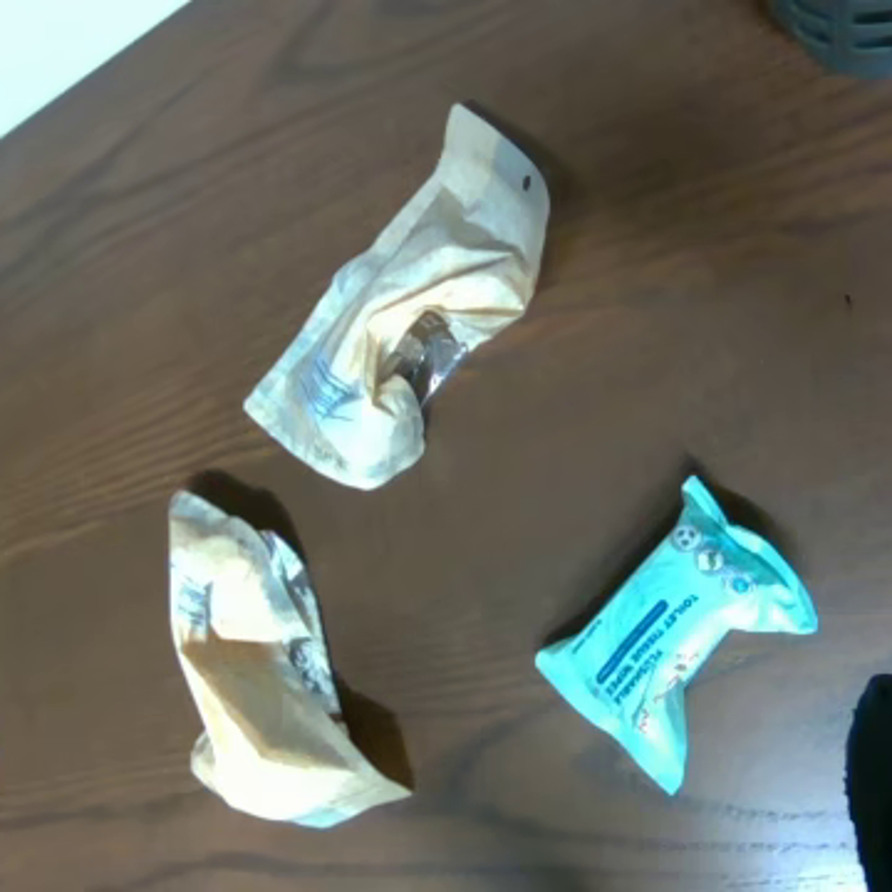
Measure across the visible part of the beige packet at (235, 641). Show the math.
Real size ~ 20.8 cm
Opposite edges: (171, 502), (320, 826)
Size in the image = sqrt((320 - 171)**2 + (826 - 502)**2) = 357 px
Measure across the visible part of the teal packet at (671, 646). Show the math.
Real size ~ 11.0 cm
Opposite edges: (603, 727), (762, 540)
Size in the image = sqrt((762 - 603)**2 + (727 - 540)**2) = 245 px
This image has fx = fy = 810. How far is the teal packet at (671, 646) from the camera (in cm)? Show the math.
Depth = focal length * real size / size in the image = 810 * 11.0 / 245 = 36.4 cm
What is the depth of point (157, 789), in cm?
53.0
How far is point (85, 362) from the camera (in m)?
0.60
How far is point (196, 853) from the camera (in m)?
0.51
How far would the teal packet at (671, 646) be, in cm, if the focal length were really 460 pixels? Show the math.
Depth = focal length * real size / size in the image = 460 * 11.0 / 245 = 20.7 cm
